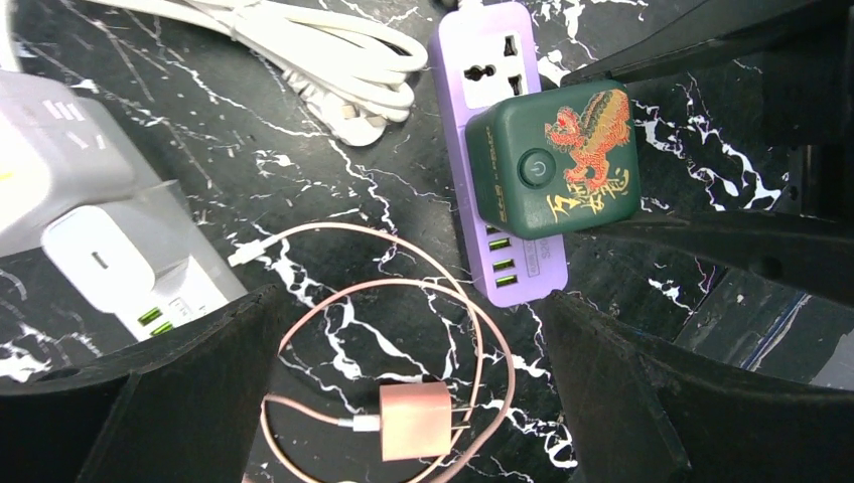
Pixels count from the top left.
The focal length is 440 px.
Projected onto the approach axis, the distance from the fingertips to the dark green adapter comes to 5.3 centimetres.
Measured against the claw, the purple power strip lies right.
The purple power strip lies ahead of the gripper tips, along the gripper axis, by 6.8 centimetres.
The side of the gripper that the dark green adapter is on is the right.
